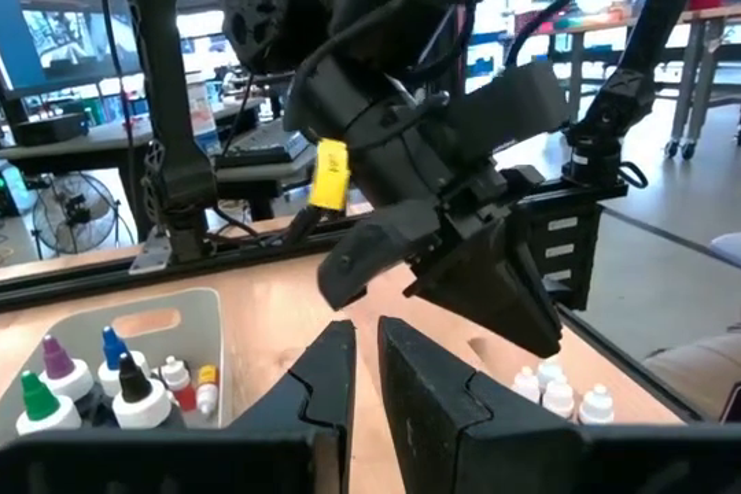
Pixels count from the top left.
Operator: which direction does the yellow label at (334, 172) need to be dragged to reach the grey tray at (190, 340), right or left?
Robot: left
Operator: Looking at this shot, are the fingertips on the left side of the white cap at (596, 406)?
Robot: Yes.
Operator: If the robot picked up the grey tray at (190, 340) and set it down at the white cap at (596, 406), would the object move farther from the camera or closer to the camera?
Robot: closer
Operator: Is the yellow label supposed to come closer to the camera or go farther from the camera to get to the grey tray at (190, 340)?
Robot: farther
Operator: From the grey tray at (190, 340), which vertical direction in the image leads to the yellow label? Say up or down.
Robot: up
